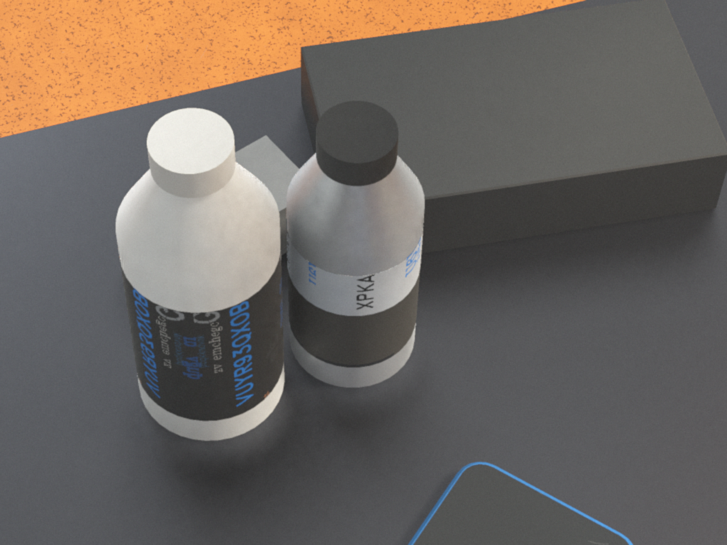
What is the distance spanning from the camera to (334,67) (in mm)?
782

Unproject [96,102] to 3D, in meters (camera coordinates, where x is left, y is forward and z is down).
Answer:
(0.275, 1.817, -0.175)

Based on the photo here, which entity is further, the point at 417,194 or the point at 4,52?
the point at 4,52

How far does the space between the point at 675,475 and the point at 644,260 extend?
0.11m

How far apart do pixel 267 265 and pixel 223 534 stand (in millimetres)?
116

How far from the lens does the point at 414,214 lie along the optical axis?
2.173ft

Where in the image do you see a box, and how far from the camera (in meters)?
(535,119), 0.766 meters

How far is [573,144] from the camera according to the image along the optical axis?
29.84 inches

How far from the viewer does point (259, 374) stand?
688 mm

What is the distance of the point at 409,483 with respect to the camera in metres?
0.70

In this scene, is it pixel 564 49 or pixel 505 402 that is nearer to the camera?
pixel 505 402

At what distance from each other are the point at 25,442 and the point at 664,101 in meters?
0.31

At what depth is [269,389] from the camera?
70.4 centimetres

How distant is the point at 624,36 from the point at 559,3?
113.8 cm

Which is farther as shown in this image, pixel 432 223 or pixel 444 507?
pixel 432 223

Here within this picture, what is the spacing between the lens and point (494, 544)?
0.68m

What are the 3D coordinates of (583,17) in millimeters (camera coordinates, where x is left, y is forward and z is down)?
(-100, 804, -116)

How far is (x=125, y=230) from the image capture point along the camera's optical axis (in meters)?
0.64
